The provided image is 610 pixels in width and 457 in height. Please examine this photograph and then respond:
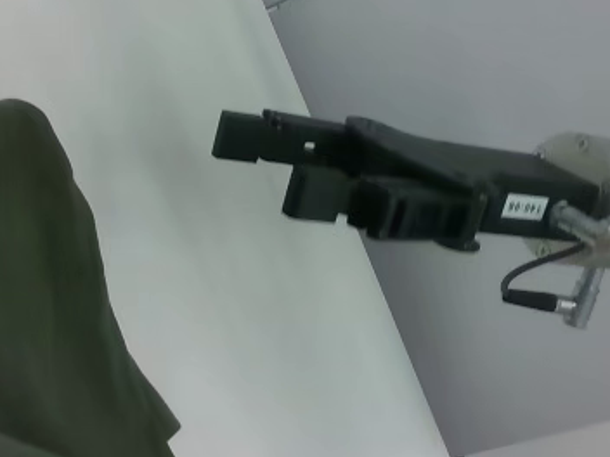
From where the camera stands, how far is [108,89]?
1.661 feet

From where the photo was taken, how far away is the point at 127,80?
0.525 metres

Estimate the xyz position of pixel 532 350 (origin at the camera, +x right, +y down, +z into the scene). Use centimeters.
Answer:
(16.4, 8.9, 78.1)

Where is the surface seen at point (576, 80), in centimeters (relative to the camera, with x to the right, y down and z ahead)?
(17.9, -9.9, 71.6)

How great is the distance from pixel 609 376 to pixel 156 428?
442 mm

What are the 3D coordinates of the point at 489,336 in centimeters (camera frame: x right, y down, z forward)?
(13.5, 7.9, 78.6)

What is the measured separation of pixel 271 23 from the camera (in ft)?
2.426

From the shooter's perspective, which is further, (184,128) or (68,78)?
(184,128)

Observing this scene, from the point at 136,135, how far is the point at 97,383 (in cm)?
15.6

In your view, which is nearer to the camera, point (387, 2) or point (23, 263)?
point (23, 263)

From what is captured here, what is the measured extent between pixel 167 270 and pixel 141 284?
1.06 inches

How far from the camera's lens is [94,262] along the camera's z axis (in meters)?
0.425

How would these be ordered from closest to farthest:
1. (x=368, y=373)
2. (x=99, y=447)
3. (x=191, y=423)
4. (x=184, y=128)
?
(x=99, y=447), (x=191, y=423), (x=184, y=128), (x=368, y=373)

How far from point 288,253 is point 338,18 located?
0.200 m

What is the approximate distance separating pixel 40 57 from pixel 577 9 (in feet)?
1.267

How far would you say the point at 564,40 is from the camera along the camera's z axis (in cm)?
71.0

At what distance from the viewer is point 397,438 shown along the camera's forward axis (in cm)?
69.5

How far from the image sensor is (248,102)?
65.7 centimetres

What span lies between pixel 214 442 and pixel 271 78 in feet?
0.969

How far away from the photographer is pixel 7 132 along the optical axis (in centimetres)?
41.1

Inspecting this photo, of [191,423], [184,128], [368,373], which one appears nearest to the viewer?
[191,423]

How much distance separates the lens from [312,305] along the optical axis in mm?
641

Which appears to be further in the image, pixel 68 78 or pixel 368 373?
pixel 368 373
